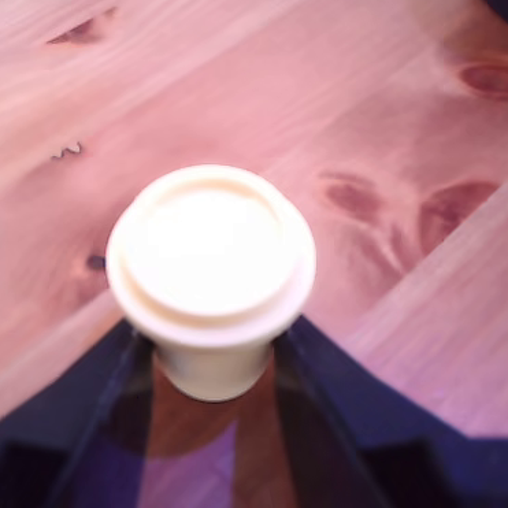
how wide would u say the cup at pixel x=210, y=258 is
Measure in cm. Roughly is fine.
Somewhere near 3 cm.
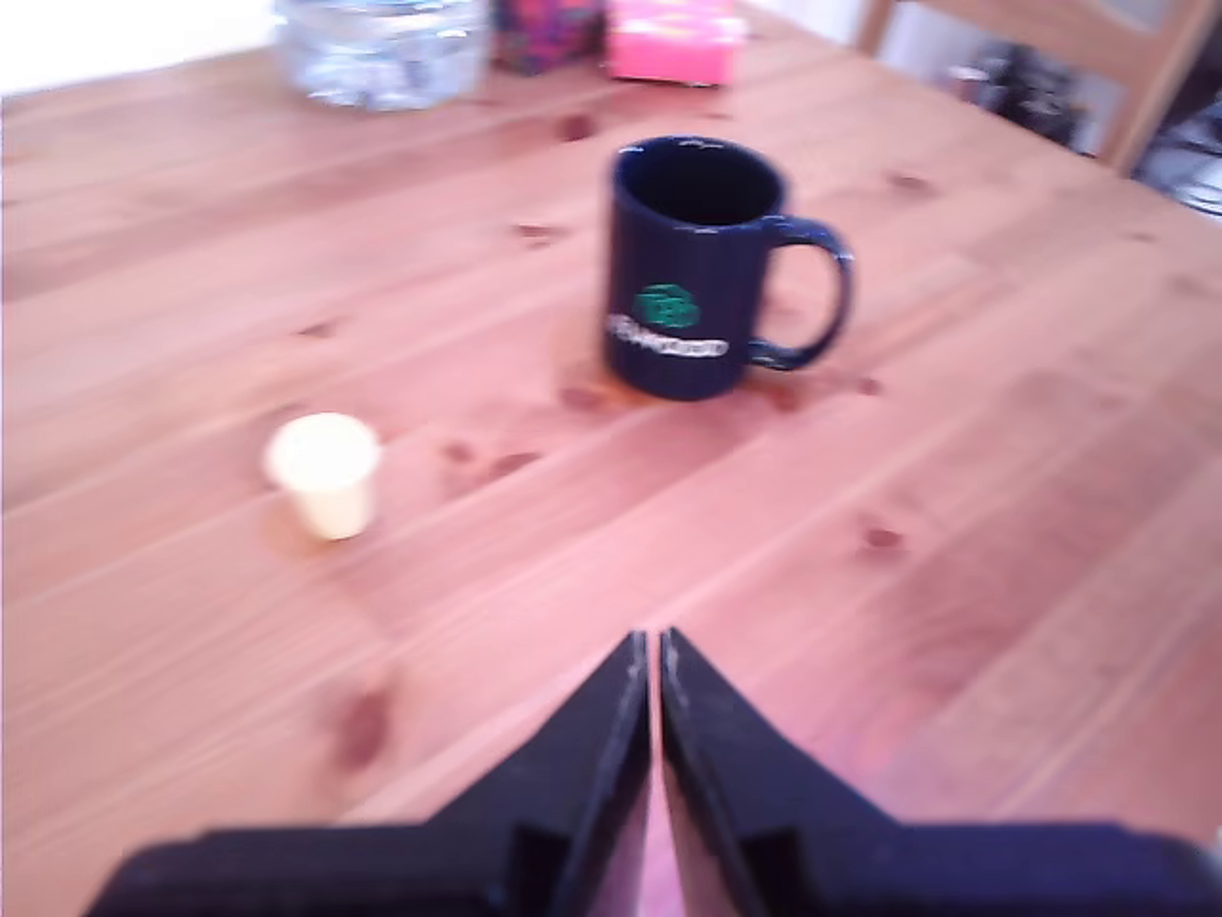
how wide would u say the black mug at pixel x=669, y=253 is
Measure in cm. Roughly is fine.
Somewhere near 11 cm.
